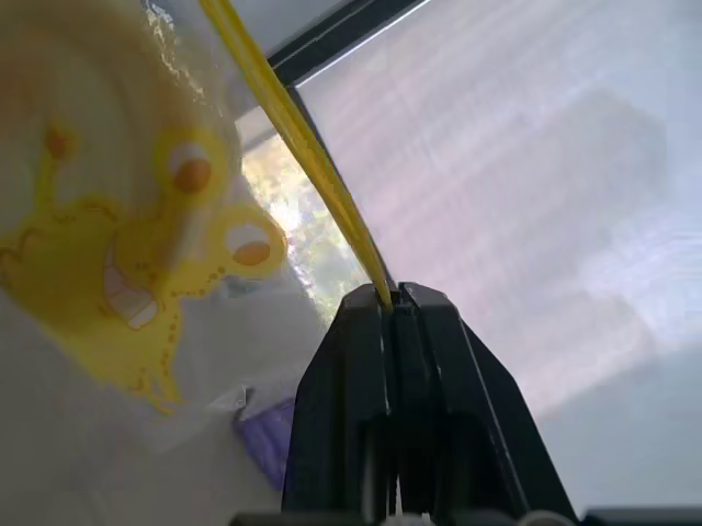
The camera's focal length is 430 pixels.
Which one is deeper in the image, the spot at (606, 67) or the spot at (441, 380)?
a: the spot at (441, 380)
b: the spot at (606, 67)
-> b
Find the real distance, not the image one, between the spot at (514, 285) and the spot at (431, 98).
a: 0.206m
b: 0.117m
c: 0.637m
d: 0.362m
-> d
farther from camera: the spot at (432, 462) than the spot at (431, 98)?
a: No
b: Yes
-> a
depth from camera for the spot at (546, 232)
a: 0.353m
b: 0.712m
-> b
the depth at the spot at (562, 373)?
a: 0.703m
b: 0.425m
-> a
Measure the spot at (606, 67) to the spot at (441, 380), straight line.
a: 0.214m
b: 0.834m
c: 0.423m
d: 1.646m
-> b
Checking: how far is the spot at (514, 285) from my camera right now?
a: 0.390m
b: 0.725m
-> b
